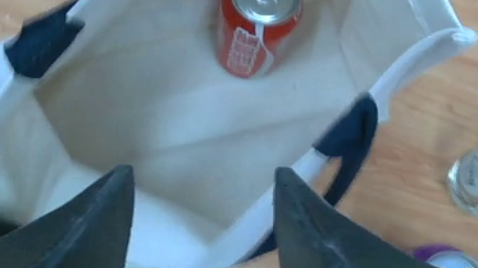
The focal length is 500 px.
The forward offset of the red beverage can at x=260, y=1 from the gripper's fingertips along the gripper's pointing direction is 226 mm.
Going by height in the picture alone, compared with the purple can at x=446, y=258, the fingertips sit higher.
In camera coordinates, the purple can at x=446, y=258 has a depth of 340 mm.
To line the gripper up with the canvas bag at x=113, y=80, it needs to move 97 mm left.
